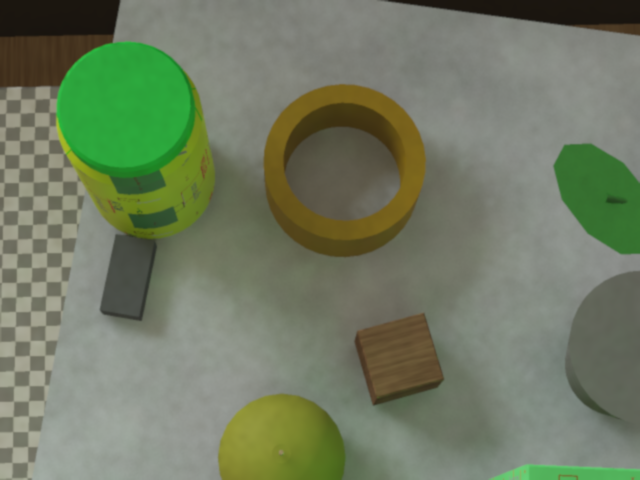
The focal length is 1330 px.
The segment joining the jar at (137, 138) and the block at (398, 359) has a length of 21.0 cm.
The depth of the spot at (579, 330) is 76.9 cm.
As the crow flies, the spot at (579, 330) to the spot at (58, 65) is 95.0 cm.
The distance between the lens and the spot at (213, 114) is 88.0 cm.
The distance from the camera to the jar at (137, 138) is 71.9 cm.
